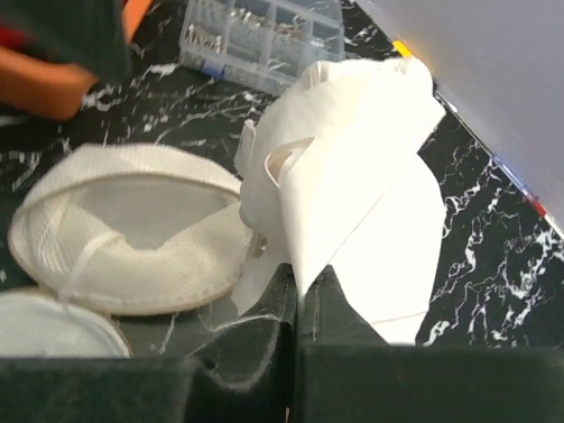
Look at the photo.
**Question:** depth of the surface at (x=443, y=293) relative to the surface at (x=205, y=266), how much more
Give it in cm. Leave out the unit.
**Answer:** 12.0

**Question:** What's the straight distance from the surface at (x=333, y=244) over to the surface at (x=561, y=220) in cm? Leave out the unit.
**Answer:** 70.6

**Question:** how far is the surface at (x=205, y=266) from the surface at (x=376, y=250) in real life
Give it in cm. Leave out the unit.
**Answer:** 31.9

